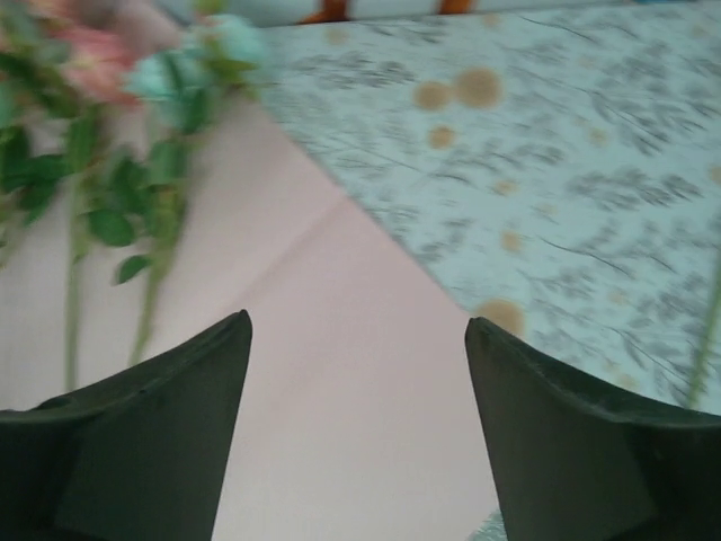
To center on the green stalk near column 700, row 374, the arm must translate right.
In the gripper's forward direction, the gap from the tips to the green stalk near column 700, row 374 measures eight centimetres.
